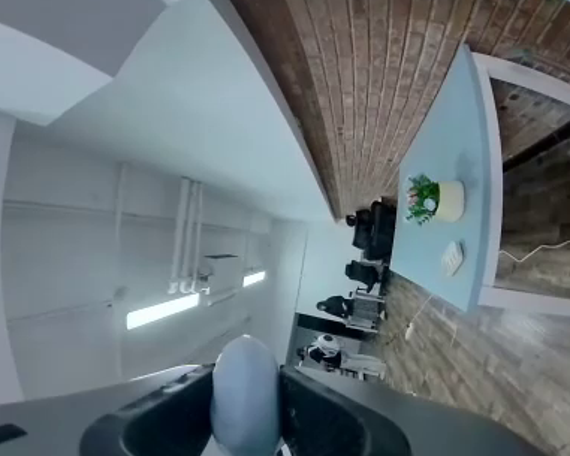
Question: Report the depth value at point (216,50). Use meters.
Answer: About 0.57 m.

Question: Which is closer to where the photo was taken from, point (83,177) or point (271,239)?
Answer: The closer one is point (83,177).

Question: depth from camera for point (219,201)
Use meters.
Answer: Point (219,201) sits about 3.38 m away.

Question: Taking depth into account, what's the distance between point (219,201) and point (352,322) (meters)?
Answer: It's about 3.94 m.

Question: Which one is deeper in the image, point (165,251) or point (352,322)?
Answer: The more distant is point (352,322).

